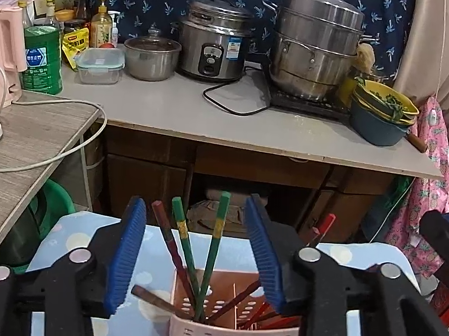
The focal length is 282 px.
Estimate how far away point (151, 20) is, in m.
1.149
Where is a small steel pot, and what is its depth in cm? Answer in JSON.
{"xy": [153, 58], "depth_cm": 85.5}
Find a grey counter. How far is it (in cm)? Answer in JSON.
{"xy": [193, 120], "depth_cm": 71.6}
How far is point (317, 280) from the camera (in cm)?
6.6
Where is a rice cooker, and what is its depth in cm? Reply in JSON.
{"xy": [214, 45], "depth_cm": 85.9}
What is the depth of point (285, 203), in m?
1.109
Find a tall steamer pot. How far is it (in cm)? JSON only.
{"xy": [315, 44], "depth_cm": 73.3}
